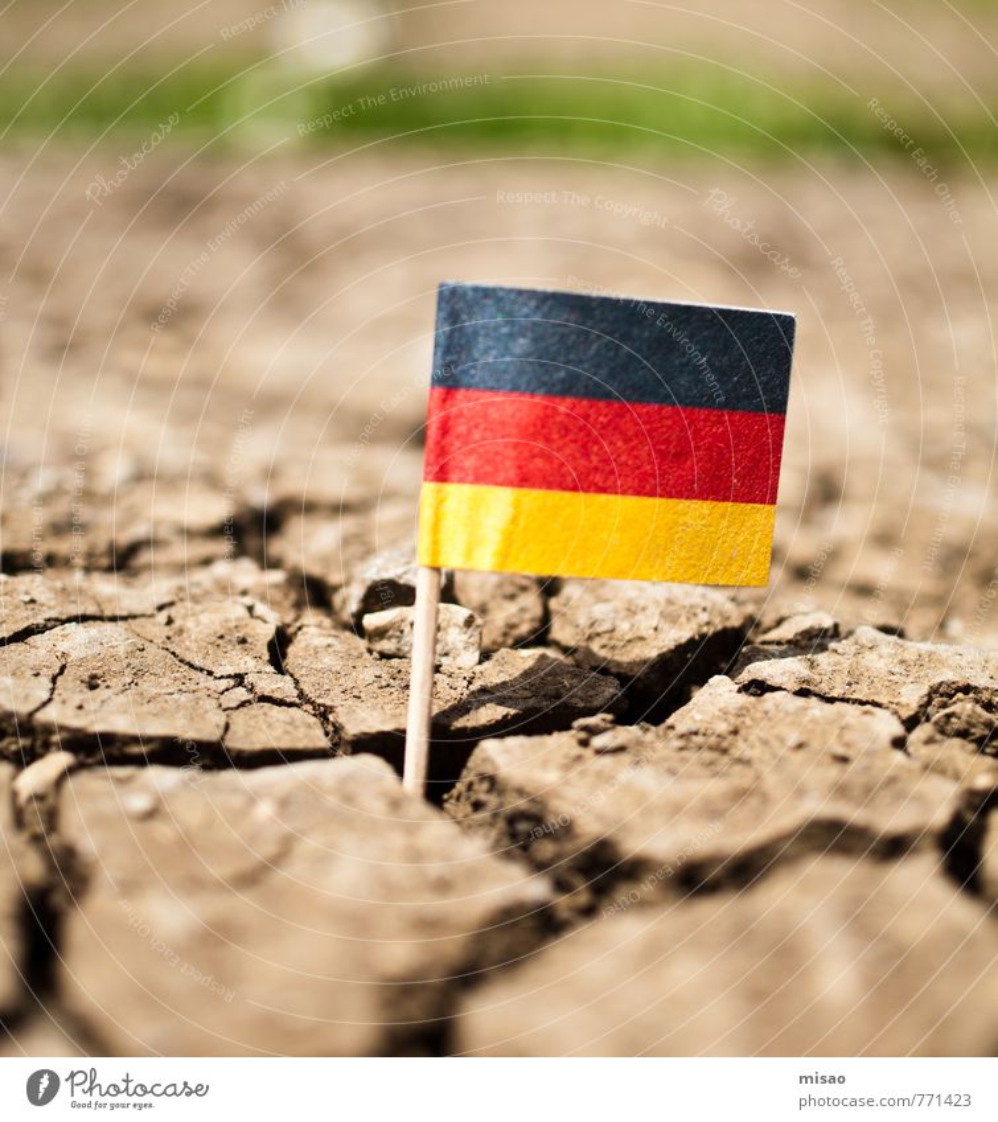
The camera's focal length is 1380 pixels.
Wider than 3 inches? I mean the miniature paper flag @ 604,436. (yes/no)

no

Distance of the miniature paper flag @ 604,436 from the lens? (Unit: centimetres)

13.2 centimetres

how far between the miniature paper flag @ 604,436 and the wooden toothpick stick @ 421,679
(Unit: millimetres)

29 millimetres

